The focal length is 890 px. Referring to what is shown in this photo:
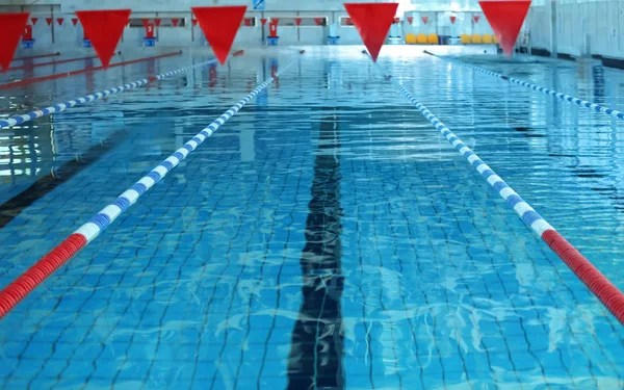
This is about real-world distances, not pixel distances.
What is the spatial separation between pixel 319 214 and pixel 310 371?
6.86 feet

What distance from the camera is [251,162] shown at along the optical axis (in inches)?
241

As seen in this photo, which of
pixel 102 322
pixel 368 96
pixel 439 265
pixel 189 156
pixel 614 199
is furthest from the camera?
pixel 368 96

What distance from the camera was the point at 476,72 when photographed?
15211mm

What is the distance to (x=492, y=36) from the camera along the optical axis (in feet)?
98.3

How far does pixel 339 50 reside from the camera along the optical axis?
2761 centimetres

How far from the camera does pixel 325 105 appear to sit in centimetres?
984

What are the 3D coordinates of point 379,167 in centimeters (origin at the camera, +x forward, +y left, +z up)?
(584, -44, 18)

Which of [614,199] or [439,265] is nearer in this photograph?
[439,265]

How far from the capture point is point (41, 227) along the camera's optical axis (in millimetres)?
4379

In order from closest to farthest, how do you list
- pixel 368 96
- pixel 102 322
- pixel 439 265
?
1. pixel 102 322
2. pixel 439 265
3. pixel 368 96

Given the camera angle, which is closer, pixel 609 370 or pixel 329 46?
pixel 609 370

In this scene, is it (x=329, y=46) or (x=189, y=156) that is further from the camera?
(x=329, y=46)

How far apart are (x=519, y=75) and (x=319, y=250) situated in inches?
434

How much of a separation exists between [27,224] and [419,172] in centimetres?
243

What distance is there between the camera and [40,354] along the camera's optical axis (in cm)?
272

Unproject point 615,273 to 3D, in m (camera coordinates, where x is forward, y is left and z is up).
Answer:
(3.43, -1.16, -0.30)

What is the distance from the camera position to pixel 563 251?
10.2 feet

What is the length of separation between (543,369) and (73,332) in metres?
1.48

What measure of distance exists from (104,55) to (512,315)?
40.2 ft

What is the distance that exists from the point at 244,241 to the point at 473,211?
1.25 metres

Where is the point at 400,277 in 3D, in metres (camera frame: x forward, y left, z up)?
(3.48, -0.35, -0.32)

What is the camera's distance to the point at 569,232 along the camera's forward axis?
409 centimetres
